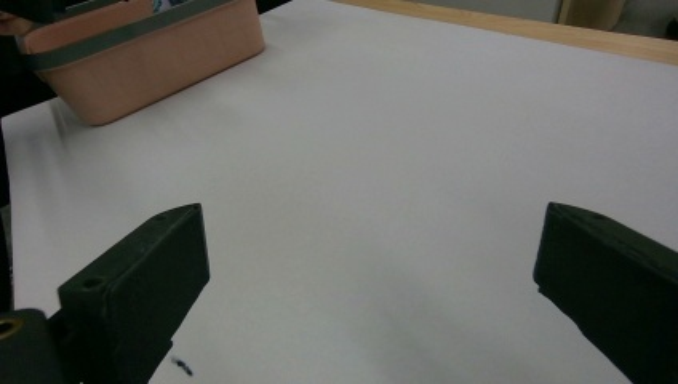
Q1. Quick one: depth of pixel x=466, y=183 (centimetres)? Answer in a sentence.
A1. Pixel x=466, y=183 has a depth from the camera of 23.2cm.

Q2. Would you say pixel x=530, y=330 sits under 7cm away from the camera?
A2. No

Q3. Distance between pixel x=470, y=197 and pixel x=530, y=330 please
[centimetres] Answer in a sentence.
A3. A straight line from pixel x=470, y=197 to pixel x=530, y=330 would be 8.8cm long.

